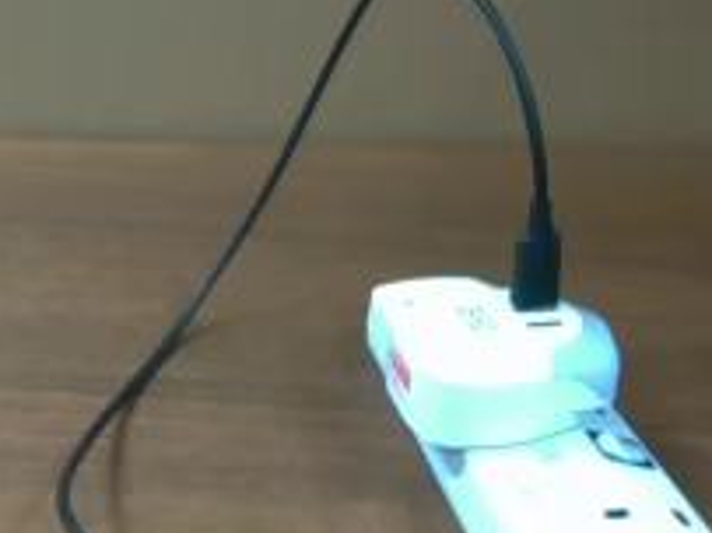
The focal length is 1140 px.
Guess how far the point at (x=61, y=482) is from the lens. 38.1cm, roughly.
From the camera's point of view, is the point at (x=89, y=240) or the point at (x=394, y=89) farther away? I'd go with the point at (x=394, y=89).
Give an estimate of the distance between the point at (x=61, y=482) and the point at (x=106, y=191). 22.2cm or so.
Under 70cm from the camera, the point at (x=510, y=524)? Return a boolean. true
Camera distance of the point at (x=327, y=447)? About 41.3cm.
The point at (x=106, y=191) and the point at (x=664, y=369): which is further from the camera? It's the point at (x=106, y=191).
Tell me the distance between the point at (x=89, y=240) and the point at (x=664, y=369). The distance is about 25.3cm.
